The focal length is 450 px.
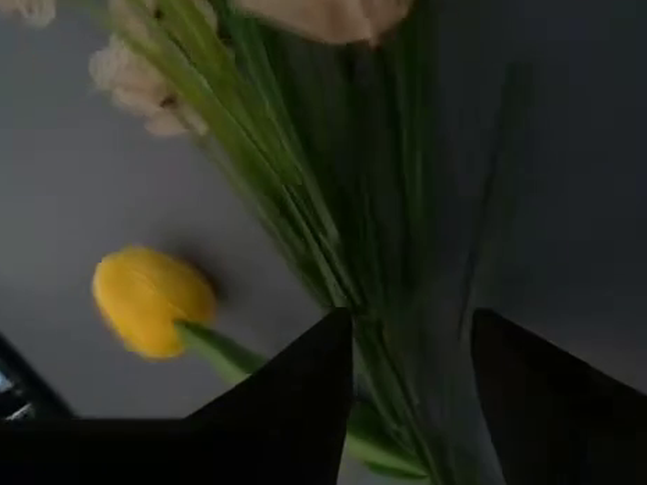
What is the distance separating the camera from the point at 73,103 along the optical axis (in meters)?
0.177

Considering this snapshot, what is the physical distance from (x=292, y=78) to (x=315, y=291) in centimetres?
6.0

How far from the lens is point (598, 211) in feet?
0.265

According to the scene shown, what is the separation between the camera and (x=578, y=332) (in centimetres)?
9.5

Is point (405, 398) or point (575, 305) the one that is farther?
point (405, 398)

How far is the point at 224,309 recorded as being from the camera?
0.611ft

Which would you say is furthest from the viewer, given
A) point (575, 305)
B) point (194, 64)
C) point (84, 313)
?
point (84, 313)

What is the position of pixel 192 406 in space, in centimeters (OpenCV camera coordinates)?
(-7.4, 9.4, 26.5)

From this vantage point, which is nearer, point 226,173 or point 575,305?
point 575,305

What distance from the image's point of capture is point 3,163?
24.8 cm

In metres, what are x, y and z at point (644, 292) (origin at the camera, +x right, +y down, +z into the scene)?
(0.063, 0.010, 0.082)

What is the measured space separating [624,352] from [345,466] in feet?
0.441

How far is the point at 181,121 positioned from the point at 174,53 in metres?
0.021

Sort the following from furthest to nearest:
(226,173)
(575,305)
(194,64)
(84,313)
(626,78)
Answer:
(84,313)
(226,173)
(194,64)
(575,305)
(626,78)

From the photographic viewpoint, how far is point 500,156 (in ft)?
0.289

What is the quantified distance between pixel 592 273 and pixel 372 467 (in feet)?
0.348

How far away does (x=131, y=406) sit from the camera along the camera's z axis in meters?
0.342

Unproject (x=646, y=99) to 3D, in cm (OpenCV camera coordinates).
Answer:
(5.2, -2.3, 6.8)

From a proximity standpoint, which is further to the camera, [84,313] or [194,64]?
[84,313]

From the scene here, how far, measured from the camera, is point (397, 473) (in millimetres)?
149

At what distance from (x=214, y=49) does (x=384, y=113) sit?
0.047 meters

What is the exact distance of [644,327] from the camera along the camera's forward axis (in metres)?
0.085

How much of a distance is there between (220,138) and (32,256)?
228mm
